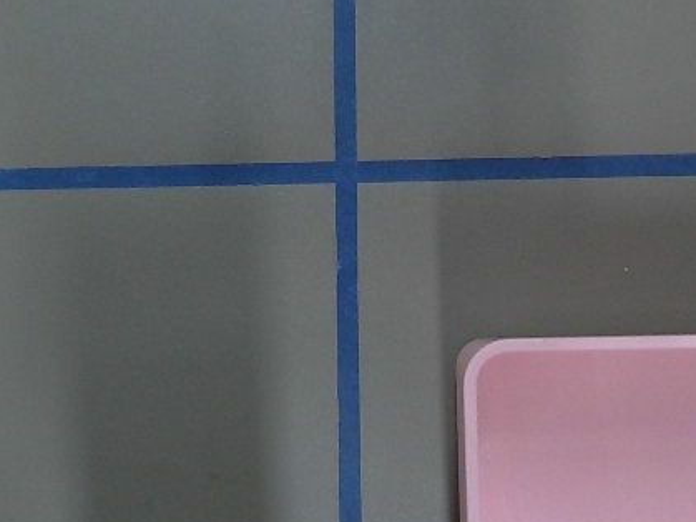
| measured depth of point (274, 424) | 35.7 cm |
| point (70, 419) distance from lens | 35.9 cm |
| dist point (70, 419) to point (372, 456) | 14.2 cm |
